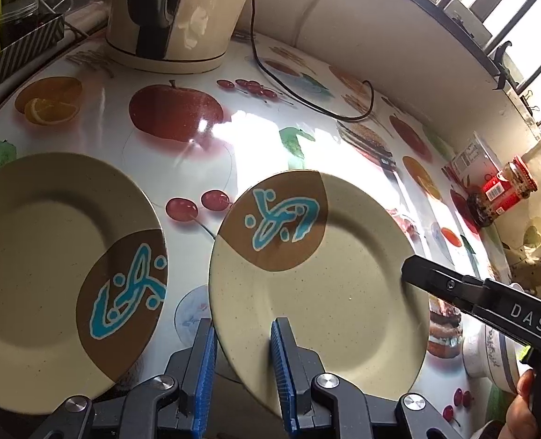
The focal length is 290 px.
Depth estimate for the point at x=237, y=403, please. 129 millimetres.
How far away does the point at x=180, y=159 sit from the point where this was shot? 200 millimetres.
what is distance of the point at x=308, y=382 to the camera 75 millimetres.
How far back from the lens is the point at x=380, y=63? 456 millimetres.
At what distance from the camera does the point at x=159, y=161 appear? 191 millimetres.
